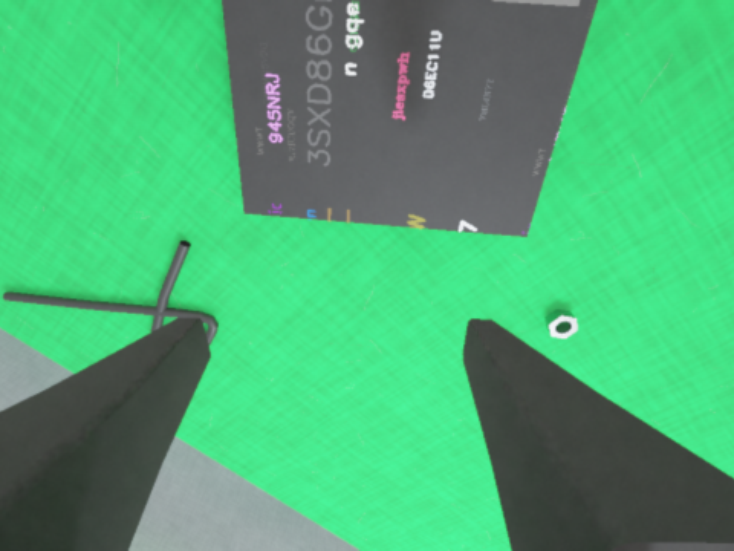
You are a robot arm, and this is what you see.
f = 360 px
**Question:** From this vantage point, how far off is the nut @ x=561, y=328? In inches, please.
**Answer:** 9

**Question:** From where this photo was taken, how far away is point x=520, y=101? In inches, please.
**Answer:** 6

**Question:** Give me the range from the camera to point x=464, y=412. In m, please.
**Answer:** 0.29

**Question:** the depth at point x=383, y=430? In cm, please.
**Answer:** 30

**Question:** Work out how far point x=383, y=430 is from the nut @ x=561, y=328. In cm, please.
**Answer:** 16

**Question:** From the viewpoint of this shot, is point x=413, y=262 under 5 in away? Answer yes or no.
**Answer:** No.

